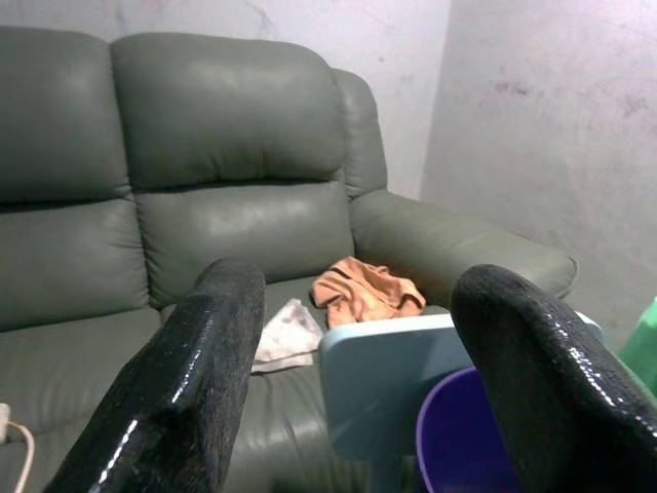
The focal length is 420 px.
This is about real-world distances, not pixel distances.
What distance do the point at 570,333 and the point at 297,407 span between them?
1.996 ft

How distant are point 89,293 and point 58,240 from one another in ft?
0.395

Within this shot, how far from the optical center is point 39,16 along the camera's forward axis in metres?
0.923

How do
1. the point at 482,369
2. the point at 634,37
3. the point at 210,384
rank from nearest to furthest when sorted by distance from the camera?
1. the point at 210,384
2. the point at 482,369
3. the point at 634,37

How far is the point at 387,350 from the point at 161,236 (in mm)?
604

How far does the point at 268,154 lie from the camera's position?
37.43 inches

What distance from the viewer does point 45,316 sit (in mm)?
802

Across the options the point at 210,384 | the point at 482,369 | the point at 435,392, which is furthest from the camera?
the point at 435,392

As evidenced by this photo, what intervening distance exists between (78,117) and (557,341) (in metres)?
0.957

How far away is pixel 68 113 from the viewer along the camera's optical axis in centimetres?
80.7

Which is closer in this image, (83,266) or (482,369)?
(482,369)

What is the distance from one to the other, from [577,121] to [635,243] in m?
0.338

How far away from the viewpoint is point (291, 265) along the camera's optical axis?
38.44 inches

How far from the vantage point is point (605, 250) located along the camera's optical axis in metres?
1.037

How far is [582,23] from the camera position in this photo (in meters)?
1.032

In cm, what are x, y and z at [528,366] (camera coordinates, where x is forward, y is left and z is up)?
(7.0, -3.3, -2.1)

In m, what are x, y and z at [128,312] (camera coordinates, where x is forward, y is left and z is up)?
(0.846, 0.418, -0.141)

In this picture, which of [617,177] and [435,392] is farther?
[617,177]

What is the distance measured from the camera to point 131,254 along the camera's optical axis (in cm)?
86.4

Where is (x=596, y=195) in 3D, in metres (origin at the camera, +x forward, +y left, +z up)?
(1.041, -0.659, 0.120)

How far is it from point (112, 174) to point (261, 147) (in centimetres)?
31.2

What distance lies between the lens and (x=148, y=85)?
0.844m

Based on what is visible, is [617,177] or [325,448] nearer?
[325,448]
